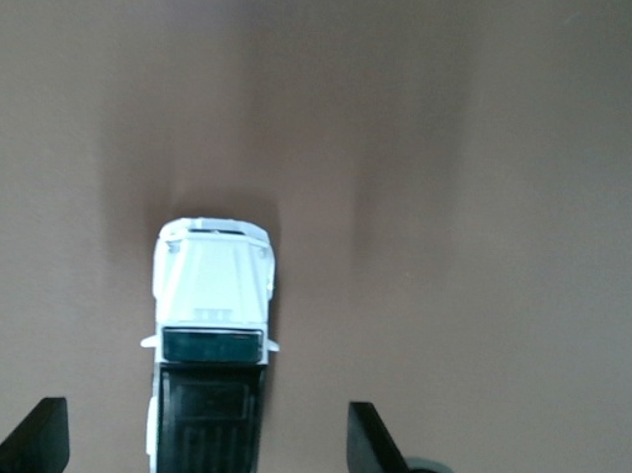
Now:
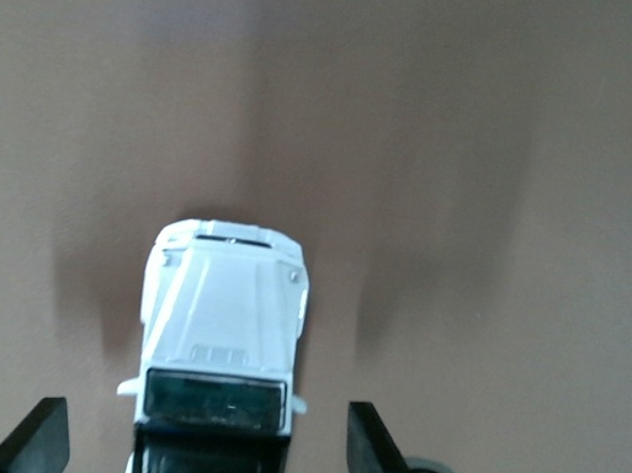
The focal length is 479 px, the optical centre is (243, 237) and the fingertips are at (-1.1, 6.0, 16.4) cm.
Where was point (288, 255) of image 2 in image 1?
[257, 239]
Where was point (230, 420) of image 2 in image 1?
[224, 358]
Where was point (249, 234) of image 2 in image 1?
[228, 226]
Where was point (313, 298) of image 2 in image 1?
[282, 270]
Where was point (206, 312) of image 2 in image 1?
[201, 284]
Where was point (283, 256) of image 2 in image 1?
[254, 240]
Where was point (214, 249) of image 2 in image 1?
[203, 239]
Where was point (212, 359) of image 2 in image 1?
[208, 317]
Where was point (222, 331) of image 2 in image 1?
[214, 297]
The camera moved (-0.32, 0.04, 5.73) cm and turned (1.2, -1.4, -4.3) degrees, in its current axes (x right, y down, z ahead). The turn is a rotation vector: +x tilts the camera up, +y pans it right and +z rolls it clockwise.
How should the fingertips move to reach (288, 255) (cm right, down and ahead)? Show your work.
Match in image 1: (257, 239)
Lens distortion: small
With the camera's turn undone = (257, 239) rotated by (-1.2, 1.4, 4.3) degrees = (268, 251)
Shift in x = 268 - 288 = -20 px
Pixels from centre = 268 - 243 = 25 px
Depth = (focal length * move right - pixels from centre * move ahead) / shift = (479 * (-0.32) - 25 * 5.73) / (-20) = (-153.28 - 143.25) / (-20) = -296.53 / (-20) = 14.8 cm
Right of the camera = (x - centre x) * depth / focal length = (288 - 243) * 14.8 / 479 = 1.4 cm
Down from the camera = (y - centre y) * depth / focal length = (255 - 237) * 14.8 / 479 = 0.6 cm
From the fingertips = (right, down, depth) - fingertips = (1.4, 0.6, 14.8) - (-1.1, 6.0, 16.4) = (2.5, -5.4, -1.6) cm
Between the fingers? no
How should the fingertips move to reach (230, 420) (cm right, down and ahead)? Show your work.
Match in image 1: (224, 358)
Lens distortion: small
With the camera's turn undone = (224, 358) rotated by (-1.2, 1.4, 4.3) degrees = (226, 367)
Shift in y = 367 - 420 = -53 px
Pixels from centre = 367 - 237 = 130 px
Depth = (focal length * move down - pixels from centre * move ahead) / shift = (479 * 0.04 - 130 * 5.73) / (-53) = (19.16 - 744.9) / (-53) = -725.74 / (-53) = 13.7 cm
Right of the camera = (x - centre x) * depth / focal length = (230 - 243) * 13.7 / 479 = -0.4 cm
Down from the camera = (y - centre y) * depth / focal length = (420 - 237) * 13.7 / 479 = 5.2 cm
From the fingertips = (right, down, depth) - fingertips = (-0.4, 5.2, 13.7) - (-1.1, 6.0, 16.4) = (0.7, -0.8, -2.7) cm
Between the fingers? maybe
